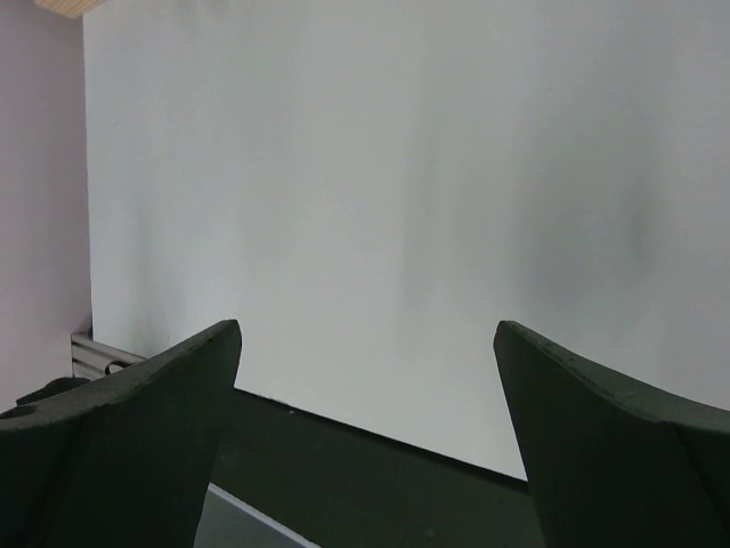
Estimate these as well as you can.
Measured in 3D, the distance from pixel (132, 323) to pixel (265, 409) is 28.5cm.
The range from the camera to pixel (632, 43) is 24.5cm.
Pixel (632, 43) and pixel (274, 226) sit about 31.1cm from each other.
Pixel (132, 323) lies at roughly 61.3cm from the camera.
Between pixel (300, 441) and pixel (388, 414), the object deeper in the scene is pixel (300, 441).
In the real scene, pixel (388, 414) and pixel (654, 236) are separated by 22.6cm, point to point.
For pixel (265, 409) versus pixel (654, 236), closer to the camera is pixel (654, 236).
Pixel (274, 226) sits 42.8cm from the camera.
